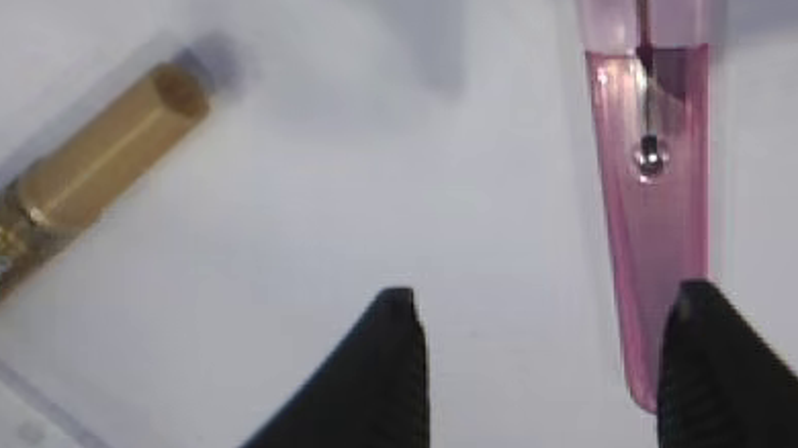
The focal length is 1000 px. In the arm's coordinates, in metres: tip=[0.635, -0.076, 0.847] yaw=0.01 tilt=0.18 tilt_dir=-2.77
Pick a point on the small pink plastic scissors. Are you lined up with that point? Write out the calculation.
Small pink plastic scissors: at (641, 19)
Spot straight below the gripper: (578, 124)
Gap right in the image ~ 0.009 m
Gap up in the image ~ 0.020 m
Image right, in the arm's axes = (cos(yaw), sin(yaw)) = (cos(0.01), sin(0.01)) = (1.000, 0.010)
Image up, in the arm's axes = (-sin(yaw), cos(yaw)) = (-0.010, 1.000)
Move = gap right * image right + gap up * image up = 0.009 * (1.000, 0.010) + 0.020 * (-0.010, 1.000) = (0.009, 0.020) m
Target = tip + move = (0.635, -0.076) + (0.009, 0.020) = (0.644, -0.056) m
Length of the move = sqrt(0.009**2 + 0.020**2) = 0.022 m
Lined up (within 0.02 m)? 0.022 >= 0.02, so no
